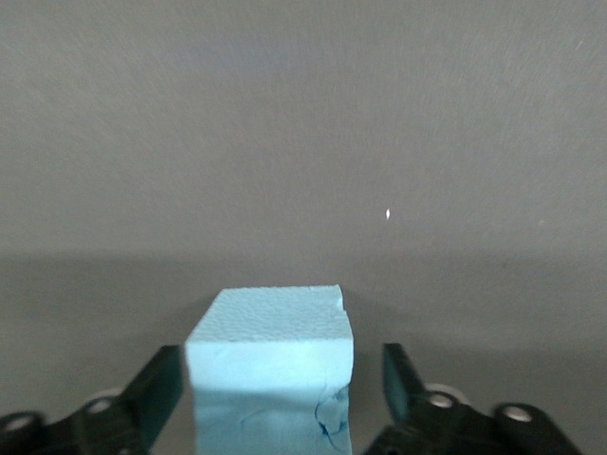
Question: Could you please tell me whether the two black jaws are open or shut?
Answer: The jaws are open, with a gap between them.

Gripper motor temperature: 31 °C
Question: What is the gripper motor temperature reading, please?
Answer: 31 °C

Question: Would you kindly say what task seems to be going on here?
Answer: The robot appears to be lining up to grasp a pale blue block.

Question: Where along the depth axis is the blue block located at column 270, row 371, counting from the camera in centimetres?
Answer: 13.0 centimetres

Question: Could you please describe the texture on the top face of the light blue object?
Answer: Slightly bumpy and foam-like

